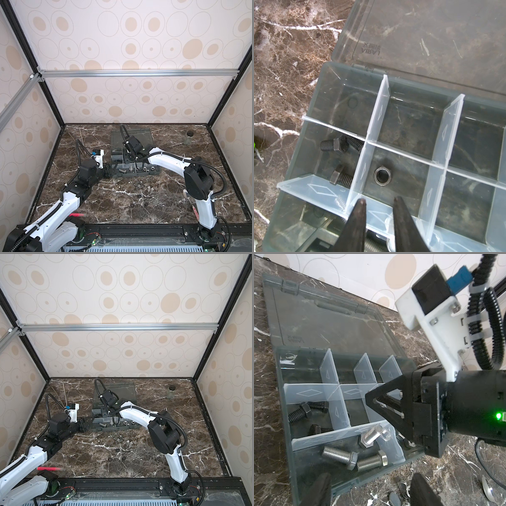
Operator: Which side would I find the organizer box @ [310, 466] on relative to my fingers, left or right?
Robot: left
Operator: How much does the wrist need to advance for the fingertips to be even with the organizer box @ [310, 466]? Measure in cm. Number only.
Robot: 9.5
